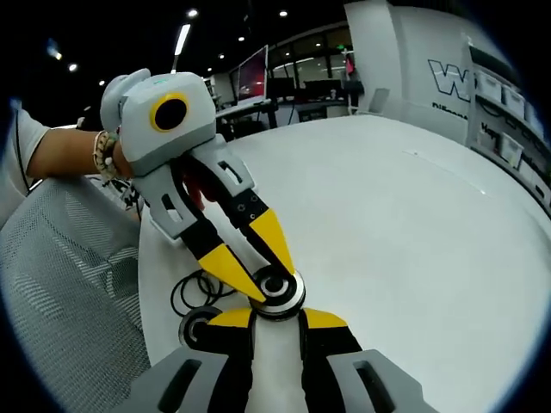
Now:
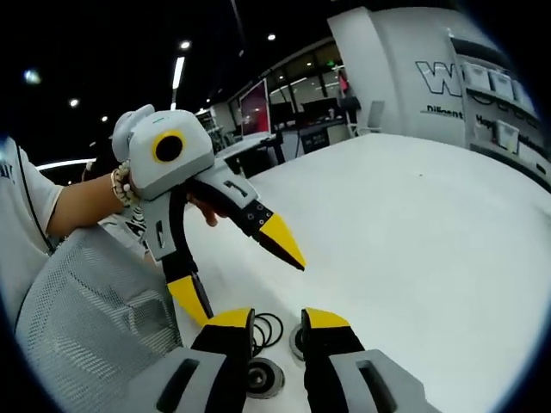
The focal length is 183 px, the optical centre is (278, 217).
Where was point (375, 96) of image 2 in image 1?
[381, 84]
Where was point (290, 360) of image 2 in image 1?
hidden
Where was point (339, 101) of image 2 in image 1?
[343, 84]
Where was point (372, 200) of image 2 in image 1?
[363, 167]
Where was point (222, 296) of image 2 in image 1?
hidden
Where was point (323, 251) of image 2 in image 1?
[305, 206]
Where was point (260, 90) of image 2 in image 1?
[260, 58]
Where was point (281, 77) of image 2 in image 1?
[287, 53]
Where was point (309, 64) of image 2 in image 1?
[318, 44]
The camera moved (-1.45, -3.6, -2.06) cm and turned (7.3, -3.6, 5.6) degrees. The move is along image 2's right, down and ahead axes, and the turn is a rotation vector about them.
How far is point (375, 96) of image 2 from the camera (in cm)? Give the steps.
Match in image 1: (381, 84)
Lens distortion: too large to triangulate
Estimated depth ≈ 157.1 cm
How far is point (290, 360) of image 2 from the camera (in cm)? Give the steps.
Match in image 1: hidden, so can't triangulate
Estimated depth ≈ 13.2 cm
